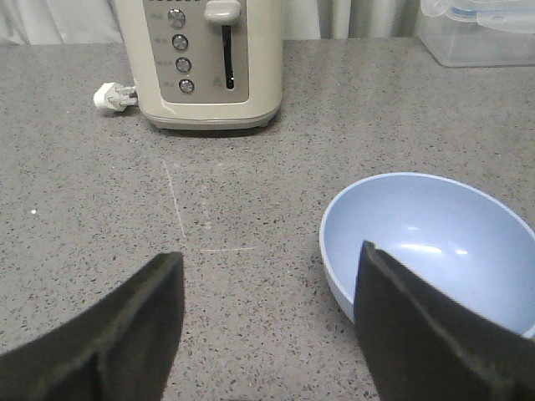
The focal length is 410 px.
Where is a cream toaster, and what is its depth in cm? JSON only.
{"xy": [205, 58], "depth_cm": 36.0}
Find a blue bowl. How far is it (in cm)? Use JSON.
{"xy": [463, 241], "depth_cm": 29.2}
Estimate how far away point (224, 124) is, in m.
0.41
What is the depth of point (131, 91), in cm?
45.0
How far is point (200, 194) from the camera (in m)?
0.36
